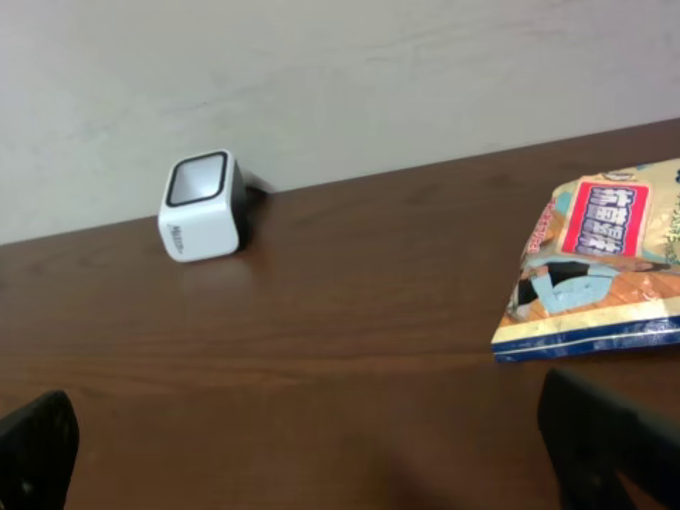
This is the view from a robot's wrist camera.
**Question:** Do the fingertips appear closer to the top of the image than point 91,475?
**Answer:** yes

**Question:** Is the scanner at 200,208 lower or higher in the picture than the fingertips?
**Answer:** higher

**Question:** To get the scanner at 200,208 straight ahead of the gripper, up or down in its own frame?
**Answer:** down

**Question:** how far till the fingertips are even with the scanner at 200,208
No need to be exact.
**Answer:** about 393 millimetres

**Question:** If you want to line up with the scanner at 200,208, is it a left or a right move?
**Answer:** left

